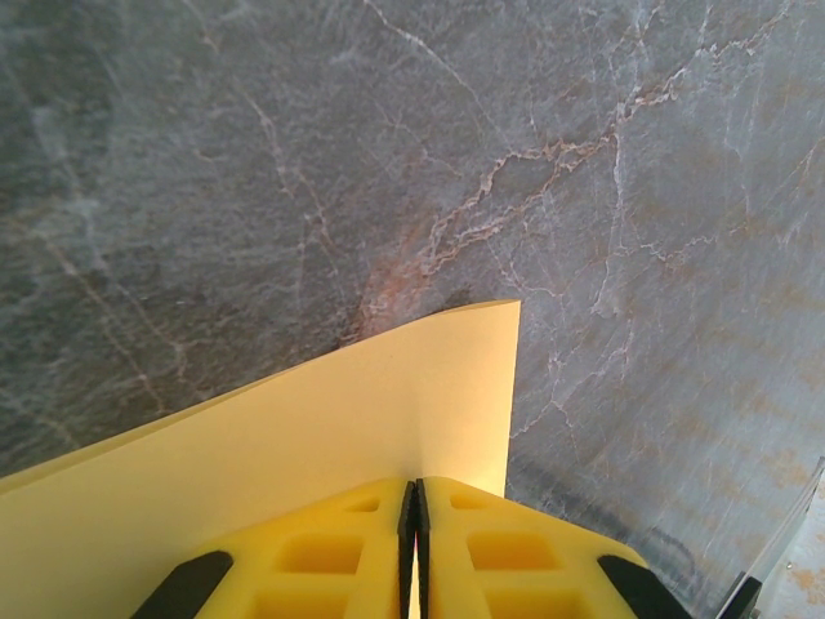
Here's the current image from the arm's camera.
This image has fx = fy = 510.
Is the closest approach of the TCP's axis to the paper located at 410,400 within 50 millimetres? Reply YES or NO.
YES
